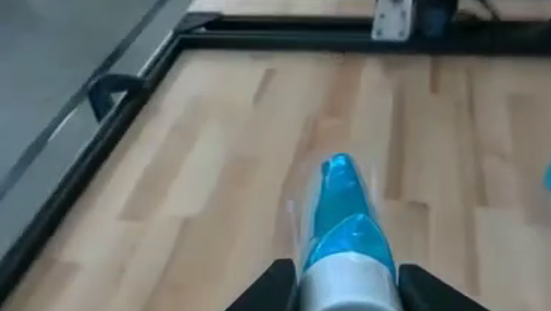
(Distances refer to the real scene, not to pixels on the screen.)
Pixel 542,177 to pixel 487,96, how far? roughly 15cm
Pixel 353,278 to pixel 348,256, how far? roughly 1cm
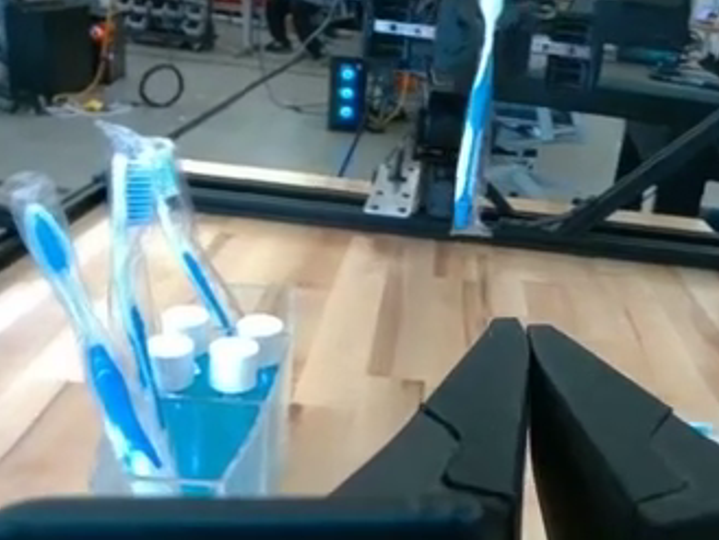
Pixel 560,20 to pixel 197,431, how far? roughly 43cm
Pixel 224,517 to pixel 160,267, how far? roughly 67cm
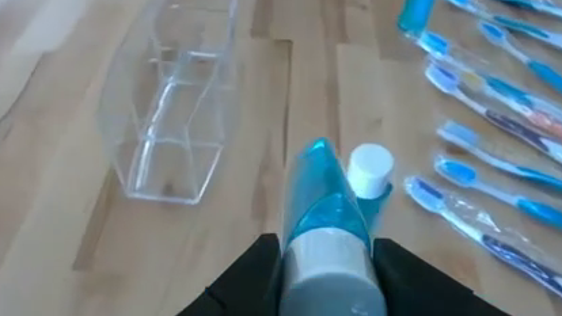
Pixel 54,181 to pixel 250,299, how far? roughly 31cm
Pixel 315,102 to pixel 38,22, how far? roughly 30cm
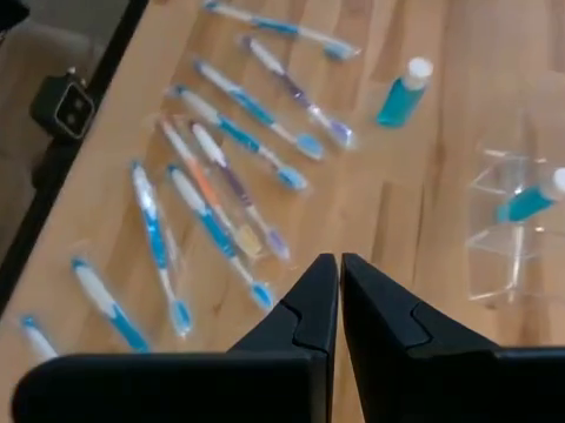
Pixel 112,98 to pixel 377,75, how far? roughly 30cm
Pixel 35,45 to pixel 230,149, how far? roughly 41cm
